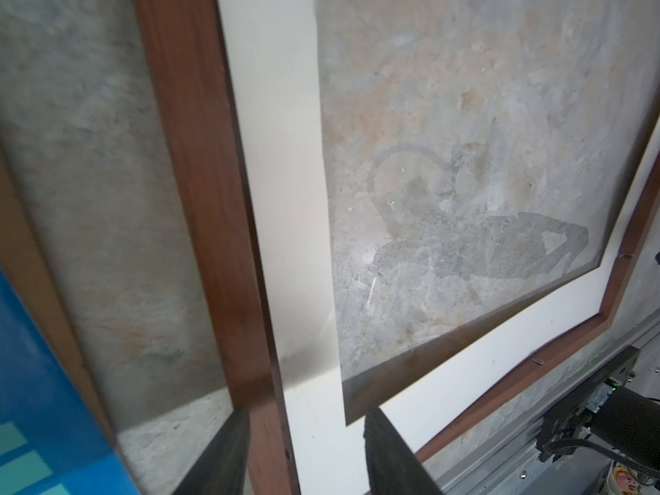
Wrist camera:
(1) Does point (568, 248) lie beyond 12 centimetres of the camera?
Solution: Yes
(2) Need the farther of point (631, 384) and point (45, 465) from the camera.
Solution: point (631, 384)
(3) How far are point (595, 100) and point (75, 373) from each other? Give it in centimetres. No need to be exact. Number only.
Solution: 28
